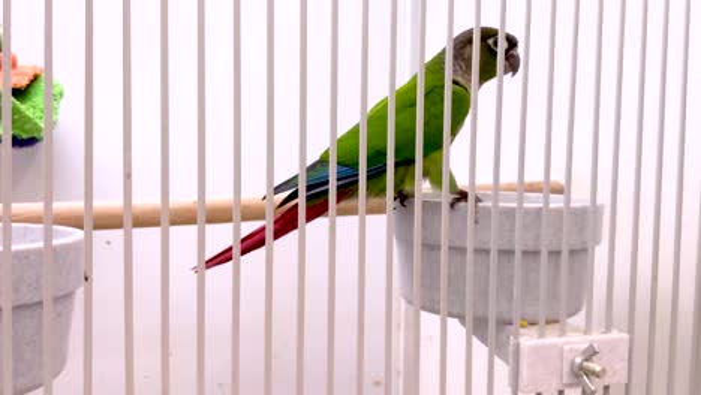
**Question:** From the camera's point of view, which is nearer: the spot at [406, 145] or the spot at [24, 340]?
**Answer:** The spot at [24, 340].

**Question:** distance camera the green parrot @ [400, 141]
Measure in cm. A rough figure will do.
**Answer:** Approx. 66 cm.

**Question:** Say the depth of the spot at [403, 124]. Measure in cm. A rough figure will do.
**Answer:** Approx. 66 cm.

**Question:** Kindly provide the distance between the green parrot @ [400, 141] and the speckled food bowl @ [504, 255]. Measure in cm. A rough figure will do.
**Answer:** Approx. 10 cm.

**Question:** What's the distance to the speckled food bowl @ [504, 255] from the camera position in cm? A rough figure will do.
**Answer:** Approx. 62 cm.

